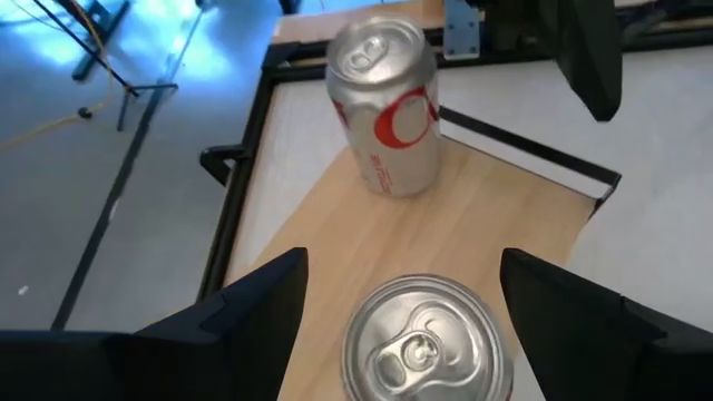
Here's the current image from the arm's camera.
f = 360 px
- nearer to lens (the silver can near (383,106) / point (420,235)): The silver can near (383,106).
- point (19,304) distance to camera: 1559 millimetres.
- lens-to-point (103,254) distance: 1588 millimetres.
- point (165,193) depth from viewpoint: 1667 millimetres.
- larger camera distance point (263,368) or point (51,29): Point (51,29).
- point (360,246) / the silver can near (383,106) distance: 117 millimetres.
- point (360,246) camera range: 274 millimetres.
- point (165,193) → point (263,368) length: 1820 millimetres.
